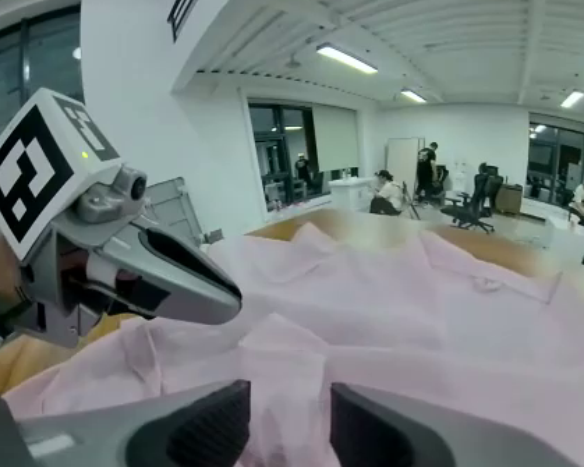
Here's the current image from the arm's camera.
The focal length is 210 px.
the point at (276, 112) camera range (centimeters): 421.6
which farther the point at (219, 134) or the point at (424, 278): point at (219, 134)
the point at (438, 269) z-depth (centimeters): 24.1
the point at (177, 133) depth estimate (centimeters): 282.9
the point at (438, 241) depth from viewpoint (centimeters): 26.6
